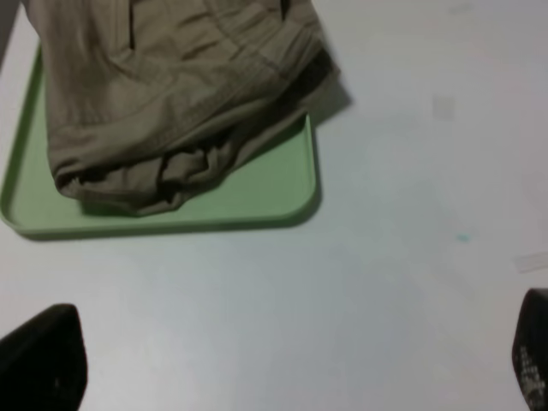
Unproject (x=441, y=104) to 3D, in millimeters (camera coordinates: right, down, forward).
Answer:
(151, -97, 486)

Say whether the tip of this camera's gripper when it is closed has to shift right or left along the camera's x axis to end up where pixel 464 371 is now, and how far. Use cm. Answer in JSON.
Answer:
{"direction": "right", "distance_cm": 3.9}

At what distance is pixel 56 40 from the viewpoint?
447 millimetres

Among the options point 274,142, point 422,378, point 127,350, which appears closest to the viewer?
point 127,350

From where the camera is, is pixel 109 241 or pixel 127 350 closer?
pixel 127 350

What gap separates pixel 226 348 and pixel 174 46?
0.892 ft

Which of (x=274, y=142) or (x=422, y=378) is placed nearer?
(x=422, y=378)

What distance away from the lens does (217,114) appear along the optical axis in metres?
0.430

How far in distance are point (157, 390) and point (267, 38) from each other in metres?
0.291

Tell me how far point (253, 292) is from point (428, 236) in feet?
0.481

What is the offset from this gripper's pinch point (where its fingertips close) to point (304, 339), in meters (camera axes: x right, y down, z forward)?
(0.015, 0.065, 0.256)

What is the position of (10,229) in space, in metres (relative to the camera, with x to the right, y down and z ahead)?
(-0.222, 0.017, 0.435)

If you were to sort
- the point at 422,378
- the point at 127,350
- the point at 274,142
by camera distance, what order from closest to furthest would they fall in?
1. the point at 127,350
2. the point at 422,378
3. the point at 274,142

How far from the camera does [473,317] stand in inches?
4.45

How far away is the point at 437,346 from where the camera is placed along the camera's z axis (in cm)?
37.5

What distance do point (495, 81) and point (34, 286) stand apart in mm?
444

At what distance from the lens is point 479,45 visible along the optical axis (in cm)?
52.1

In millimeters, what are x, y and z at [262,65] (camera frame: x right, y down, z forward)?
(-13, -118, 428)

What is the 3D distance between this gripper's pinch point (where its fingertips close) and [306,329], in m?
0.267

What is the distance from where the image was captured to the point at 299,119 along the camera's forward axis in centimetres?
47.4

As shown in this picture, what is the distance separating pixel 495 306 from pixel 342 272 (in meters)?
0.114

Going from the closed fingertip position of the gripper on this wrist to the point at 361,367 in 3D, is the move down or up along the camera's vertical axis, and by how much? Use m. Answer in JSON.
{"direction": "down", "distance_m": 0.082}

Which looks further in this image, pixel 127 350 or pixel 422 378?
pixel 422 378

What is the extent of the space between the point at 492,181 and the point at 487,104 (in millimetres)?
85

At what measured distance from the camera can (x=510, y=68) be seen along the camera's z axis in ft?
1.657

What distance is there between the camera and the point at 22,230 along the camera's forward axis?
0.422 m

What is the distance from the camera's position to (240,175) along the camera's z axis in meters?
0.450
